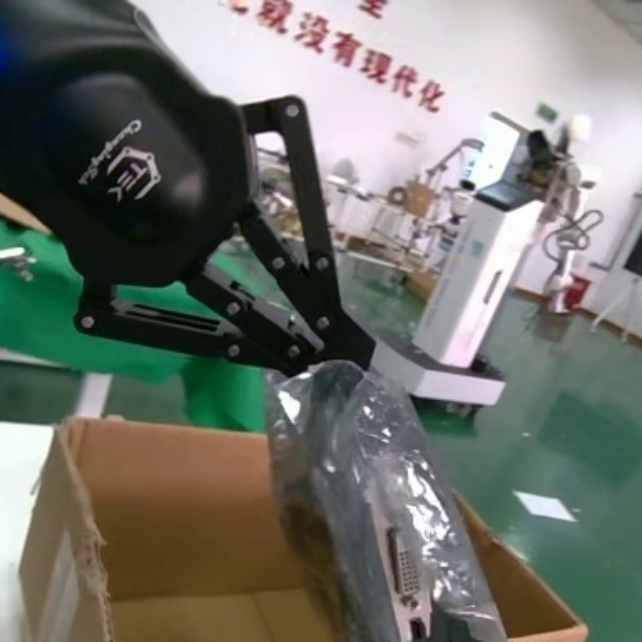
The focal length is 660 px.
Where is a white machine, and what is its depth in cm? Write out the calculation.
Position in the image: (438, 365)
Endpoints: (420, 396), (576, 165)
Size in the image = sqrt((576 - 420)^2 + (396 - 165)^2) = 279 px
Physical size ≈ 131.6 cm
Distance = focal length * physical size / size in the image = 660 * 131.6 / 279 = 311.3 cm
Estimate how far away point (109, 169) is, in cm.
20.8
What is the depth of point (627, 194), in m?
7.319
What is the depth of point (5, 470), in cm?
63.1
